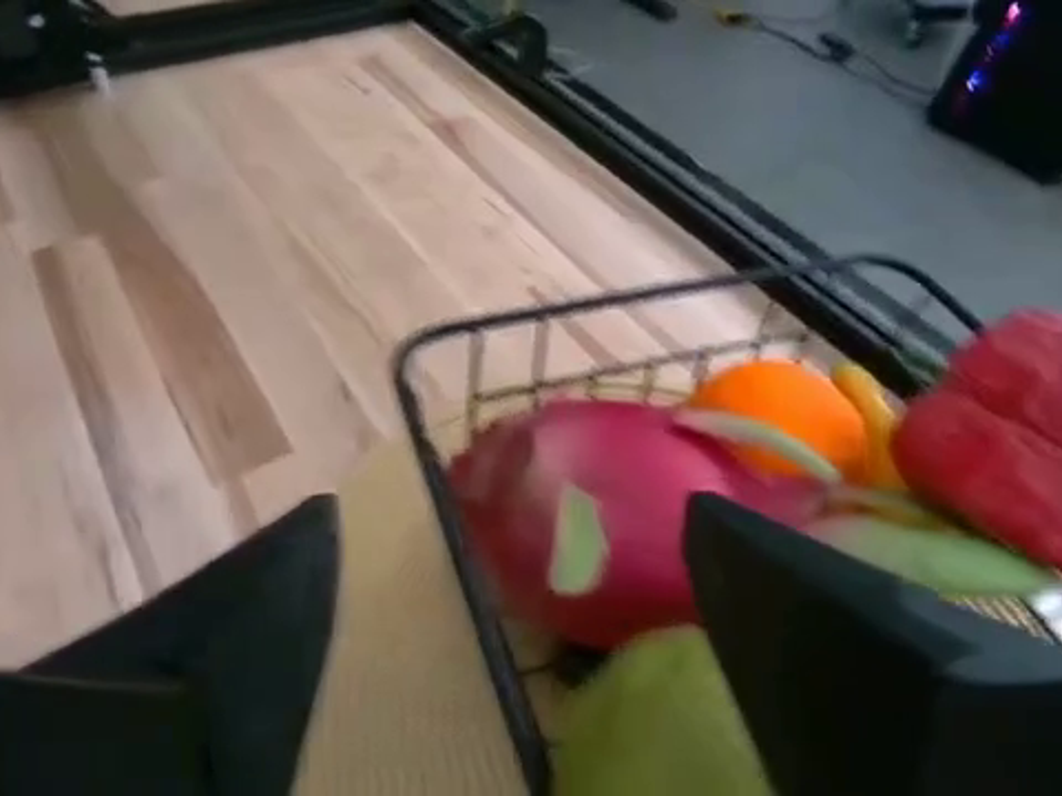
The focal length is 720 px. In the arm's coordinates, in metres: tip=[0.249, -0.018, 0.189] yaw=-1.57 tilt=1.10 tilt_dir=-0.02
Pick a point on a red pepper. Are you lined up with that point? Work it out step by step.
Red pepper: at (1040, 443)
Spot straight below the gripper: below the picture
Gap right in the picture: about 0.158 m
Gap up in the picture: about 0.070 m
Picture right, in the arm's axes = (cos(yaw), sin(yaw)) = (cos(-1.57), sin(-1.57)) = (0.001, -1.000)
Picture up, in the arm's axes = (-sin(yaw), cos(yaw)) = (1.000, 0.001)
Move = gap right * picture right + gap up * picture up = 0.158 * (0.001, -1.000) + 0.070 * (1.000, 0.001) = (0.070, -0.158) m
Goal = tip + move = (0.249, -0.018) + (0.070, -0.158) = (0.319, -0.176) m
Length of the move = sqrt(0.070^2 + (-0.158)^2) = 0.173 m
Lined up (within 0.02 m)? 0.173 >= 0.02, so no
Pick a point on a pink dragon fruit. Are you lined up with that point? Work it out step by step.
Pink dragon fruit: at (596, 520)
Spot straight below the gripper: below the picture
Gap right in the picture: about 0.033 m
Gap up in the picture: about 0.060 m
Picture right, in the arm's axes = (cos(yaw), sin(yaw)) = (cos(-1.57), sin(-1.57)) = (0.001, -1.000)
Picture up, in the arm's axes = (-sin(yaw), cos(yaw)) = (1.000, 0.001)
Move = gap right * picture right + gap up * picture up = 0.033 * (0.001, -1.000) + 0.060 * (1.000, 0.001) = (0.060, -0.033) m
Goal = tip + move = (0.249, -0.018) + (0.060, -0.033) = (0.309, -0.051) m
Length of the move = sqrt(0.060^2 + (-0.033)^2) = 0.068 m
Lined up (within 0.02 m)? 0.068 >= 0.02, so no
